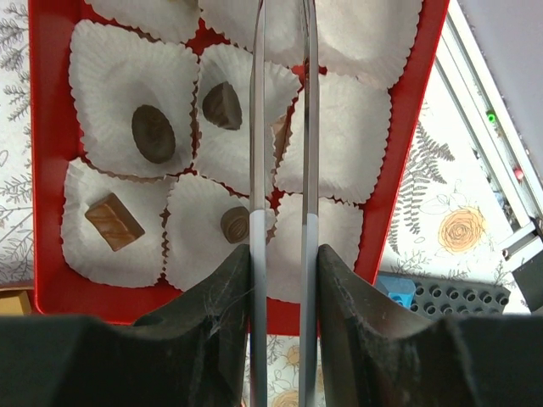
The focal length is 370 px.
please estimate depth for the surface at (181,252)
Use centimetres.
26.5 centimetres
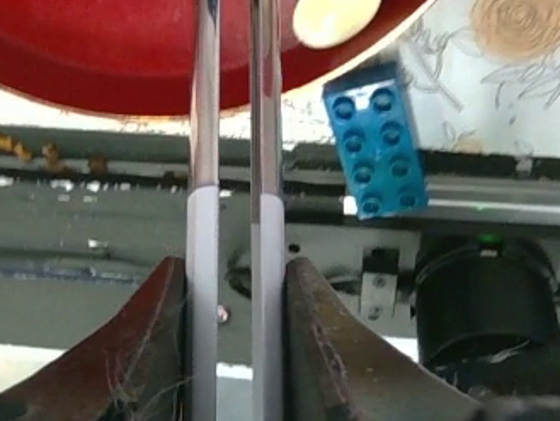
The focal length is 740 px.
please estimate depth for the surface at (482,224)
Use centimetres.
35.0 centimetres
